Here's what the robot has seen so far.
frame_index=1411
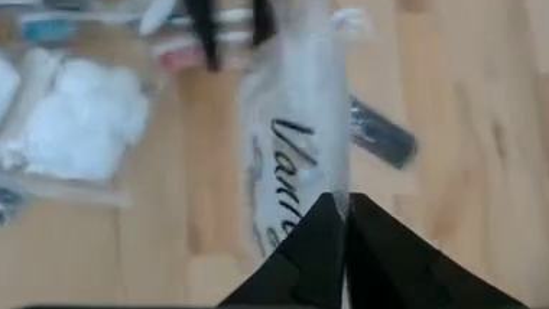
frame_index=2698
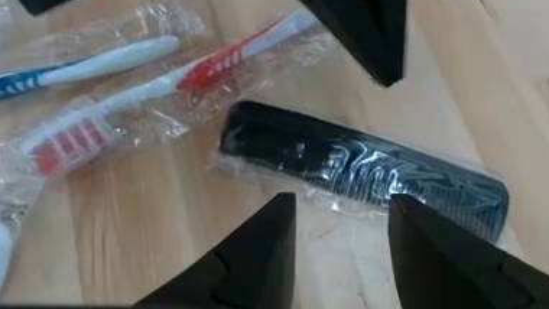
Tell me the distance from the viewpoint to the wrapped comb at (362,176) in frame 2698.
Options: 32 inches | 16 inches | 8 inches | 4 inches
8 inches
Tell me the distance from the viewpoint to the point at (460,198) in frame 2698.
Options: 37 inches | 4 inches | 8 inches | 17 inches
8 inches
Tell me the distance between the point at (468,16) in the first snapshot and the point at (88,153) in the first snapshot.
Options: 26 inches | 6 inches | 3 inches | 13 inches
13 inches
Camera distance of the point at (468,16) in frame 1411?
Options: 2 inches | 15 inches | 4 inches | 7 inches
15 inches
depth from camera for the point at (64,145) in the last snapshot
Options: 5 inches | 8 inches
8 inches
